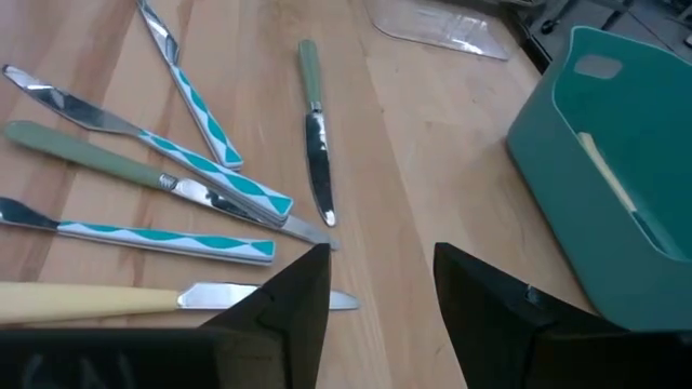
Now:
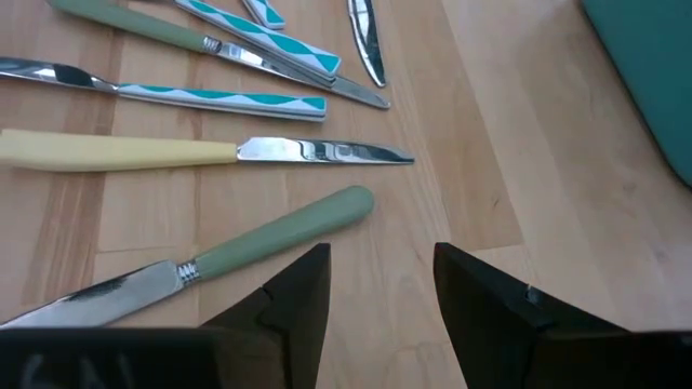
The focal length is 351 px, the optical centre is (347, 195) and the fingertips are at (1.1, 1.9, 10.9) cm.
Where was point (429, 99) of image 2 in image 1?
[376, 240]
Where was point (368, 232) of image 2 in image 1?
out of view
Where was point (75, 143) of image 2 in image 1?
[5, 292]
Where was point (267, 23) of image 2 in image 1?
[225, 162]
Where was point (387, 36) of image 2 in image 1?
[339, 177]
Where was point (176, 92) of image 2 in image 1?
[122, 232]
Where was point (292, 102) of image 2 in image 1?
[240, 246]
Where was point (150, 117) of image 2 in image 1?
[88, 257]
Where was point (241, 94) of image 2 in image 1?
[190, 236]
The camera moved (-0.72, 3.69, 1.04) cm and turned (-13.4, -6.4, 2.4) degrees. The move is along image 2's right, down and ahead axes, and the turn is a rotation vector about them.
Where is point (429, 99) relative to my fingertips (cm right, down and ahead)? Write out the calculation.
Match in image 1: (376, 240)
Lens distortion: small
Without the rotation = (376, 240) rotated by (13.4, 6.4, -2.4) degrees = (416, 155)
Parallax in y = 155 - 99 = 56 px
Pixels from centre = 155 - 195 = -40 px
Depth = (focal length · move down - pixels from centre · move ahead) / parallax = (351 · 3.69 - (-40) · 1.04) / 56 = (1295.19 - (-41.6)) / 56 = 1336.79 / 56 = 23.9 cm
Right of the camera = (x - centre x) · depth / focal length = (429 - 347) · 23.9 / 351 = 5.6 cm
Down from the camera = (y - centre y) · depth / focal length = (99 - 195) · 23.9 / 351 = -6.5 cm
Offset = (right, down, depth) - fingertips = (5.6, -6.5, 23.9) - (1.1, 1.9, 10.9) = (4.5, -8.4, 13.0) cm
Between the fingers? no
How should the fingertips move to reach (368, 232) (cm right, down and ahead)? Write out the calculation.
Match in image 1: out of view, so can't triangulate
Estimated depth ≈ 19.1 cm
Right of the camera = (x - centre x) · depth / focal length = (368 - 347) · 19.1 / 351 = 1.1 cm
Down from the camera = (y - centre y) · depth / focal length = (232 - 195) · 19.1 / 351 = 2.0 cm
Offset = (right, down, depth) - fingertips = (1.1, 2.0, 19.1) - (1.1, 1.9, 10.9) = (0.0, 0.1, 8.2) cm
Between the fingers? no
